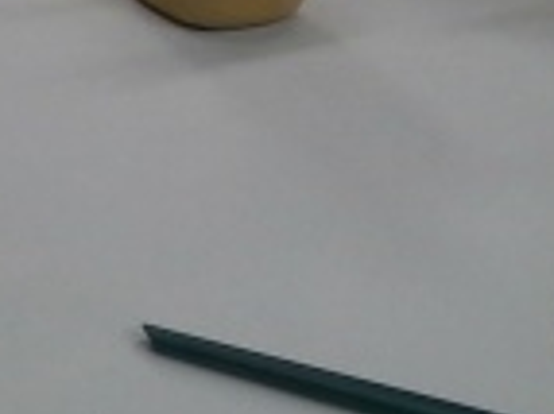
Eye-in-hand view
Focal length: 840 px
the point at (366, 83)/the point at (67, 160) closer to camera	The point at (67, 160).
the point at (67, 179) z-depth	23.4 cm.
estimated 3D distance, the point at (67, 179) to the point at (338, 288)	8.0 cm.
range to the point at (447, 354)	23.2 cm.
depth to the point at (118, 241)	22.1 cm.
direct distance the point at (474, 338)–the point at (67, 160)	12.0 cm.
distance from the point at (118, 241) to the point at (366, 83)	15.3 cm.
